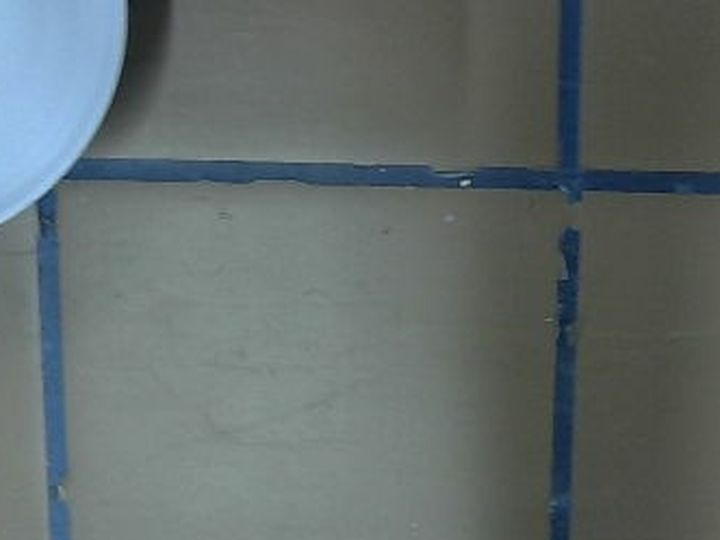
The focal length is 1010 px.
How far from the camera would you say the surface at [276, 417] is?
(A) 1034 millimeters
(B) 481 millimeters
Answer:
(B) 481 millimeters
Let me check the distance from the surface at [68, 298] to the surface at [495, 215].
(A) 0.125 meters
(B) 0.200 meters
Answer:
(B) 0.200 meters
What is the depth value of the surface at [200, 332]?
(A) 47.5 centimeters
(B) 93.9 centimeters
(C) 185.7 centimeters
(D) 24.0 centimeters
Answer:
(A) 47.5 centimeters
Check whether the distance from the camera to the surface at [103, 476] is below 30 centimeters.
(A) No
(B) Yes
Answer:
(A) No
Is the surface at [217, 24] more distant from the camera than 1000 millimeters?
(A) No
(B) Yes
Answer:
(A) No
